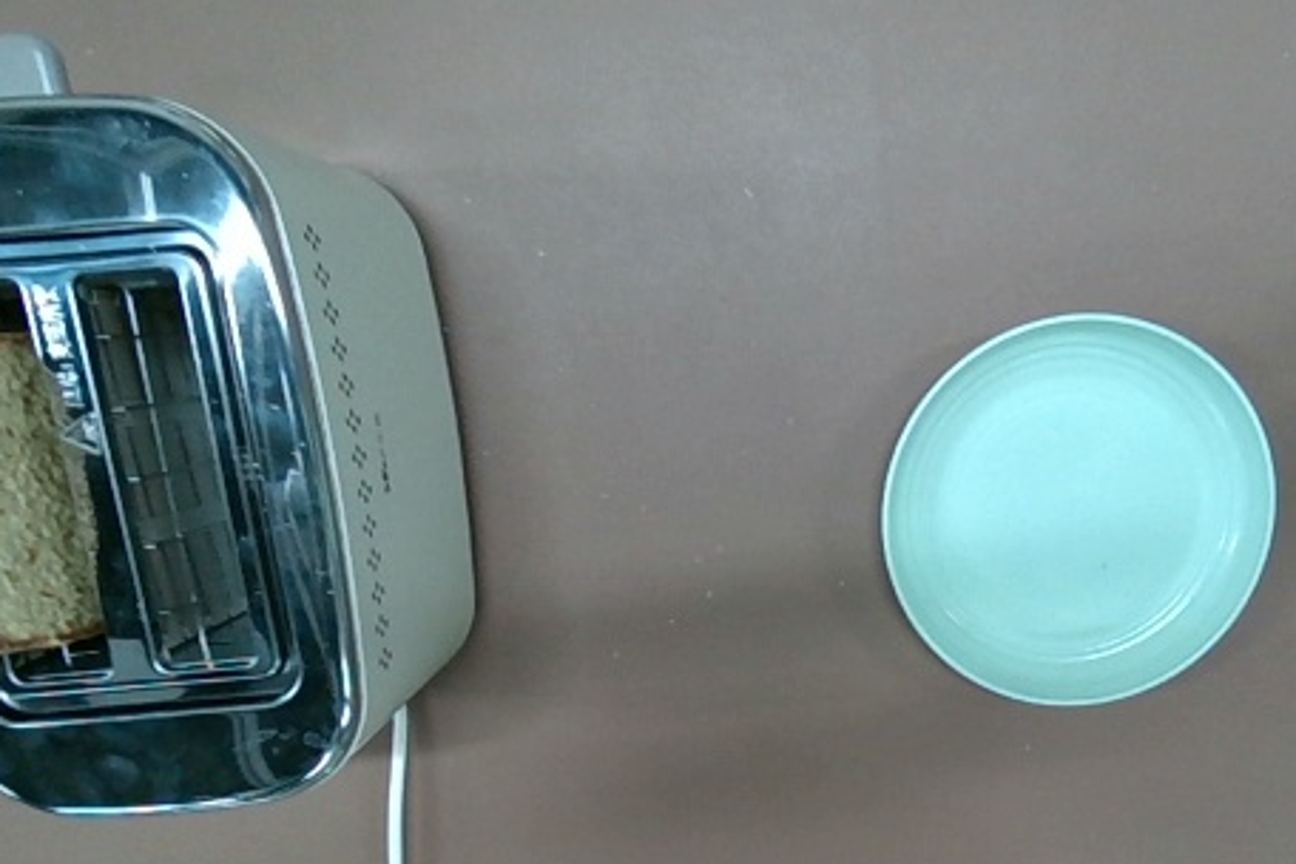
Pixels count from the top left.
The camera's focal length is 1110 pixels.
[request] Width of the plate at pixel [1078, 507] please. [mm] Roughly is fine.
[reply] 200
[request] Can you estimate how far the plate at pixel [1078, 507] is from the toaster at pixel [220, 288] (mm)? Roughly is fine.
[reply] 396
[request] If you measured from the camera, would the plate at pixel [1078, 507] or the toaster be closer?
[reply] toaster
